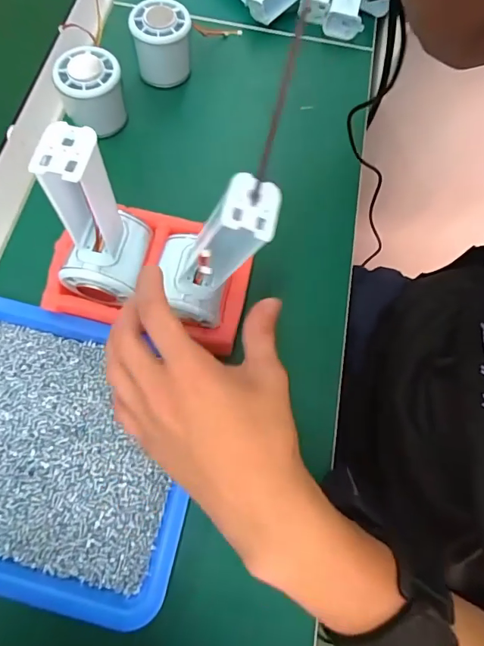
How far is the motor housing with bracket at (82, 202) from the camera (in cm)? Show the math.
Edge pixels: (65, 121), (116, 304)
Real size: about 11.7 cm
Size in the image = sqrt((116 - 65)^2 + (304 - 121)^2) = 190 px
Focal length: about 430 px
Depth = focal length * real size / size in the image = 430 * 11.7 / 190 = 26.5 cm
